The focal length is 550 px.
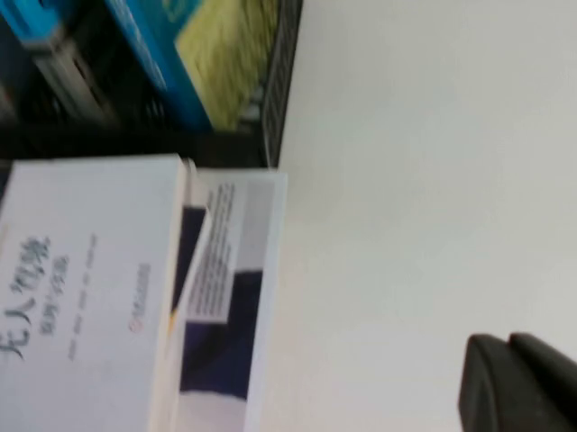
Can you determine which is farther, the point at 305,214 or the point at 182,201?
the point at 305,214

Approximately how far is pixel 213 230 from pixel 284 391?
0.371ft

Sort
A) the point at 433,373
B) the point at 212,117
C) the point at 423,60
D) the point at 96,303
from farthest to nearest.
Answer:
1. the point at 423,60
2. the point at 212,117
3. the point at 433,373
4. the point at 96,303

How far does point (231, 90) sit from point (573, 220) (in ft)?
0.896

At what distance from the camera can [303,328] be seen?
0.369m

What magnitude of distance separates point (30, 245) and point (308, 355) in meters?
0.183

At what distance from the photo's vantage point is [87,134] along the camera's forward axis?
0.359 m

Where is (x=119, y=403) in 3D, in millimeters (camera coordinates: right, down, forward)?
(-83, 88, 274)

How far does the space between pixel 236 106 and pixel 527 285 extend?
0.845ft

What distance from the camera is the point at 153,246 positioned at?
0.309m

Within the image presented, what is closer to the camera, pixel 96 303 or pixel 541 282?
pixel 96 303

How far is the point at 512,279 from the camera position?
1.234ft

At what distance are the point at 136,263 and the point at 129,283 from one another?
0.013 metres

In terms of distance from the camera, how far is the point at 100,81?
408 millimetres

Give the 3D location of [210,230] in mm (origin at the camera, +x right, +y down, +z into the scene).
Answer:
(-50, 2, 361)

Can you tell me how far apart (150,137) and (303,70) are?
18.7 centimetres

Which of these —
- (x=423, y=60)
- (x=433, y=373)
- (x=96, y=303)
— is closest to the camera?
(x=96, y=303)

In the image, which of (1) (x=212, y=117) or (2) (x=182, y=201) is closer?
(2) (x=182, y=201)

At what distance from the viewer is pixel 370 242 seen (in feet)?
1.303

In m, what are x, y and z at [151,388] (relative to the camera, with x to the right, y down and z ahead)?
(-0.067, 0.080, 0.274)

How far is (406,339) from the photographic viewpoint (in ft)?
1.182

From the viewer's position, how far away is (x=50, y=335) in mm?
292

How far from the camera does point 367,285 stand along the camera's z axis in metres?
0.381
